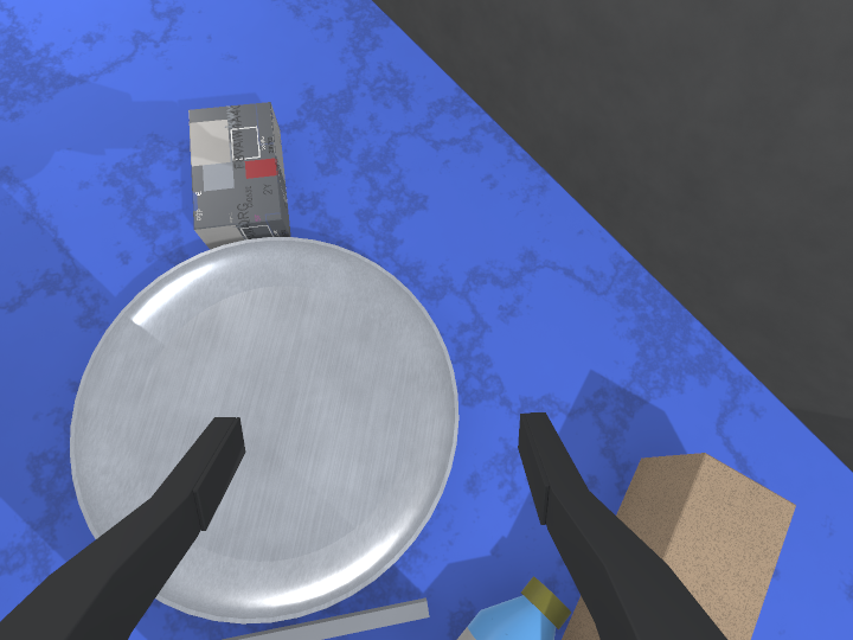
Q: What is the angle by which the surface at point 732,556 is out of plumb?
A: 90 deg
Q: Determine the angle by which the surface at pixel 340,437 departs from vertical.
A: 90 deg
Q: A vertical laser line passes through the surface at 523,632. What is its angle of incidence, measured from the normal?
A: 34 deg
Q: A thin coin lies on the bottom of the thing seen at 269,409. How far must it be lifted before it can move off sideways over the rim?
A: 20 millimeters
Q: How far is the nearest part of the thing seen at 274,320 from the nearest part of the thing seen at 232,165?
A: 6 millimeters
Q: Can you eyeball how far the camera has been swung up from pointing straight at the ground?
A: 17 deg
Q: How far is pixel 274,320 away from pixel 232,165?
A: 123 millimeters
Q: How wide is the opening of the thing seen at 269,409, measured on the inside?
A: 258 millimeters
